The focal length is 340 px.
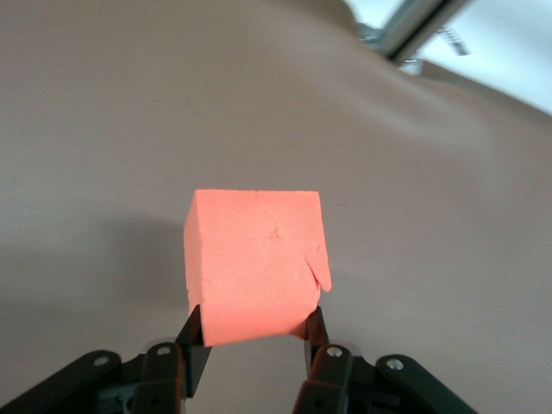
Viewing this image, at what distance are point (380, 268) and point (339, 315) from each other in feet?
0.20

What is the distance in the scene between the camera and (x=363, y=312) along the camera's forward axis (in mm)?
312

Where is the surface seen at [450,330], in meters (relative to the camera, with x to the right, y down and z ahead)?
(0.172, 0.120, 0.332)

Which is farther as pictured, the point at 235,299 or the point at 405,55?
the point at 405,55

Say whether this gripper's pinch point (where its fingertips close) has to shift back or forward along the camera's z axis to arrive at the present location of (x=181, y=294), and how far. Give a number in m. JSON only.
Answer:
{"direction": "forward", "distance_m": 0.109}

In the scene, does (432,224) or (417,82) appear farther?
(417,82)

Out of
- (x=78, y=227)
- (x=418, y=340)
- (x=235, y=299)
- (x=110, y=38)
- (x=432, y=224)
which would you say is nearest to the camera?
(x=235, y=299)

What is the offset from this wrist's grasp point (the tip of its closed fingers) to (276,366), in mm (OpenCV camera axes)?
(8, 70, 117)

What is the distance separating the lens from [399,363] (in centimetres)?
10.7

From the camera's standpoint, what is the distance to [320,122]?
0.34 metres

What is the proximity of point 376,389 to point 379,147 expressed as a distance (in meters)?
0.29

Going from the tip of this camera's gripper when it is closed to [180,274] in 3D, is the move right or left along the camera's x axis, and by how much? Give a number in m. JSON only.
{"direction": "left", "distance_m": 0.071}

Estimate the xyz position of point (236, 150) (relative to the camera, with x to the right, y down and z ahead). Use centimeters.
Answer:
(-3.9, -5.6, 31.0)

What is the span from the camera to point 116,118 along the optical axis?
0.940 ft

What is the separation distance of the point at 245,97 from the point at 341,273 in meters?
0.19

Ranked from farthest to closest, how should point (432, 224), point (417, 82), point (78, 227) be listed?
point (417, 82) → point (432, 224) → point (78, 227)

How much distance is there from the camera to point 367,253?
32.5cm

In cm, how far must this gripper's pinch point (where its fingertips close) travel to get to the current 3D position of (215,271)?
5.5

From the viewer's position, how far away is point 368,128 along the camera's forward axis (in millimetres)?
353

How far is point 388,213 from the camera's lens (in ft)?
1.11

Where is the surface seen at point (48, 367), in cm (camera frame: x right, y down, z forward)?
(-16.6, 11.4, 23.9)

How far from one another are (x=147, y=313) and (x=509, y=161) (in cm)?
42.8

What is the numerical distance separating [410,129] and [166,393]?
358mm

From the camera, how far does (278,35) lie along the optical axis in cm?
34.6

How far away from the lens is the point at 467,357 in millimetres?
331

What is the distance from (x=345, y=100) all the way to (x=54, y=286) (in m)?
0.31

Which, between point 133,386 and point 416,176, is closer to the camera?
point 133,386
